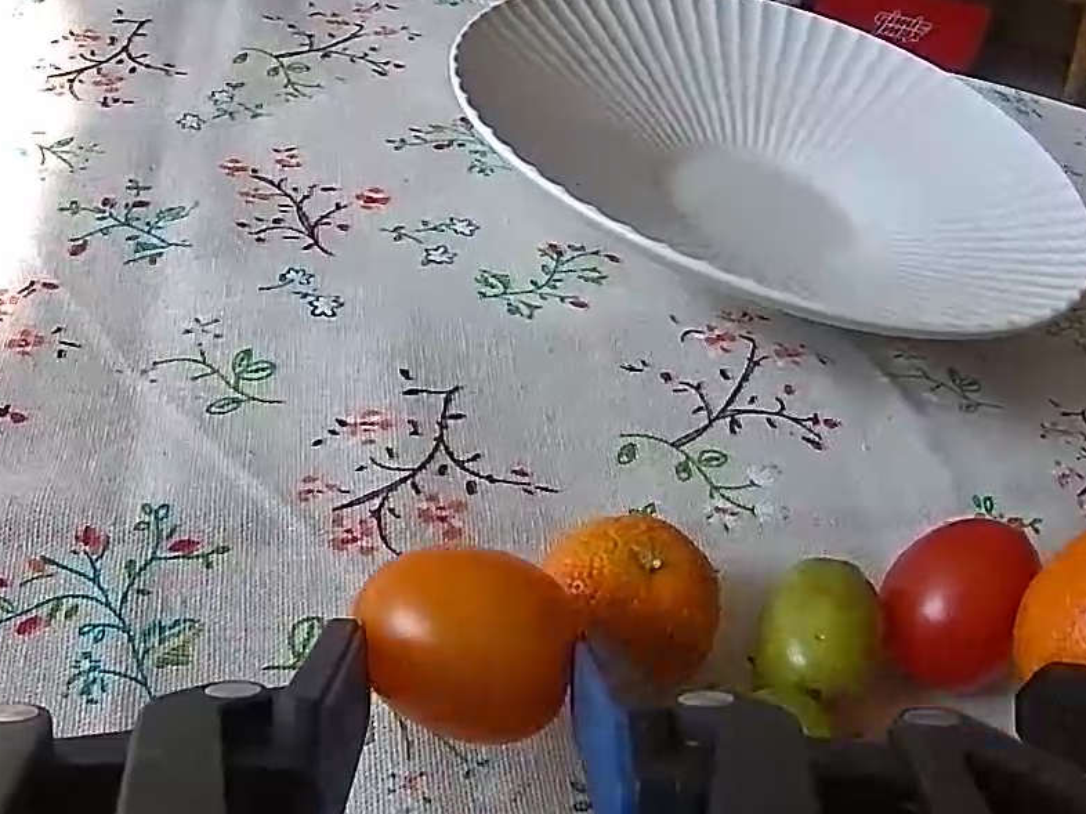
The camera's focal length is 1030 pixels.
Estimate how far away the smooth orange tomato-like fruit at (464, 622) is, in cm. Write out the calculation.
True size ≈ 2.8 cm
Endpoints: (441, 735), (480, 550)
Apparent size = √((480 − 441)² + (735 − 550)²) = 189 px
Depth = focal length × true size / apparent size = 1030 × 2.8 / 189 = 15.3 cm
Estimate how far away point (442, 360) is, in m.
0.248
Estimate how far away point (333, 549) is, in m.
0.205
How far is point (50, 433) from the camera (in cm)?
21.6
